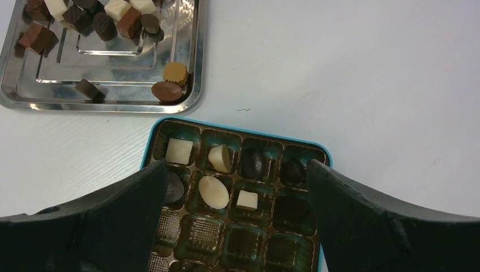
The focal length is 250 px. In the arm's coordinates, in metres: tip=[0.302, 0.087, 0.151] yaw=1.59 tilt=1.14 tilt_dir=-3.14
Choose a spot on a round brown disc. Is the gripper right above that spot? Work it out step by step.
Round brown disc: at (167, 90)
Where the gripper would land: (233, 179)
Gap right in the image ≈ -0.081 m
Gap up in the image ≈ 0.108 m
Image right, in the arm's axes = (cos(yaw), sin(yaw)) = (cos(1.59), sin(1.59)) = (-0.019, 1.000)
Image up, in the arm's axes = (-sin(yaw), cos(yaw)) = (-1.000, -0.019)
Move = gap right * image right + gap up * image up = -0.081 * (-0.019, 1.000) + 0.108 * (-1.000, -0.019) = (-0.106, -0.083) m
Target = tip + move = (0.302, 0.087) + (-0.106, -0.083) = (0.196, 0.004) m
Distance to move = sqrt((-0.106)^2 + (-0.083)^2) = 0.135 m
Lined up (within 0.02 m)? 0.135 >= 0.02, so no
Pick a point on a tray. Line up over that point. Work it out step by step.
Tray: at (120, 63)
Where the gripper would land: (233, 179)
Gap right in the image ≈ -0.150 m
Gap up in the image ≈ 0.154 m
Image right, in the arm's axes = (cos(yaw), sin(yaw)) = (cos(1.59), sin(1.59)) = (-0.019, 1.000)
Image up, in the arm's axes = (-sin(yaw), cos(yaw)) = (-1.000, -0.019)
Move = gap right * image right + gap up * image up = -0.150 * (-0.019, 1.000) + 0.154 * (-1.000, -0.019) = (-0.151, -0.153) m
Target = tip + move = (0.302, 0.087) + (-0.151, -0.153) = (0.151, -0.066) m
Distance to move = sqrt((-0.151)^2 + (-0.153)^2) = 0.215 m
Lined up before the move (within 0.02 m)? 0.215 >= 0.02, so no
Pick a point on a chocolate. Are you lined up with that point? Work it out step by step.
Chocolate: at (35, 39)
Where the gripper would land: (233, 179)
Gap right in the image ≈ -0.256 m
Gap up in the image ≈ 0.179 m
Image right, in the arm's axes = (cos(yaw), sin(yaw)) = (cos(1.59), sin(1.59)) = (-0.019, 1.000)
Image up, in the arm's axes = (-sin(yaw), cos(yaw)) = (-1.000, -0.019)
Move = gap right * image right + gap up * image up = -0.256 * (-0.019, 1.000) + 0.179 * (-1.000, -0.019) = (-0.174, -0.259) m
Target = tip + move = (0.302, 0.087) + (-0.174, -0.259) = (0.128, -0.172) m
Distance to move = sqrt((-0.174)^2 + (-0.259)^2) = 0.312 m
Lined up (within 0.02 m)? 0.312 >= 0.02, so no
